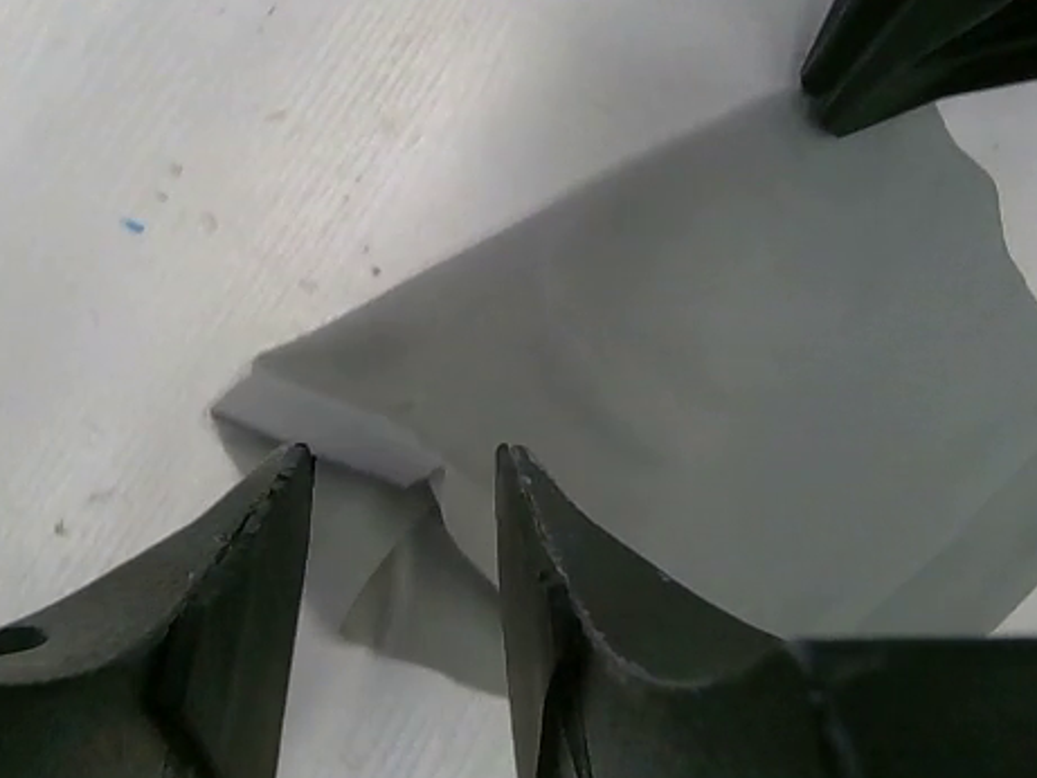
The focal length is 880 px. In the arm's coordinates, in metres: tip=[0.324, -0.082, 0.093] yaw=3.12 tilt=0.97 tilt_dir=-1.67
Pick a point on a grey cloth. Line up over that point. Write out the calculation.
Grey cloth: pixel (772, 347)
Spot straight below the gripper: (381, 446)
Error right in the image ≈ 0.111 m
Error up in the image ≈ 0.027 m
Image right, in the arm's axes = (cos(yaw), sin(yaw)) = (cos(3.12), sin(3.12)) = (-1.000, 0.022)
Image up, in the arm's axes = (-sin(yaw), cos(yaw)) = (-0.022, -1.000)
Move = error right × image right + error up × image up = 0.111 × (-1.000, 0.022) + 0.027 × (-0.022, -1.000) = (-0.112, -0.025) m
Target = tip + move = (0.324, -0.082) + (-0.112, -0.025) = (0.212, -0.107) m
Distance to move = √((-0.112)² + (-0.025)²) = 0.115 m
Lined up already (within 0.02 m)? 0.115 ≥ 0.02, so no
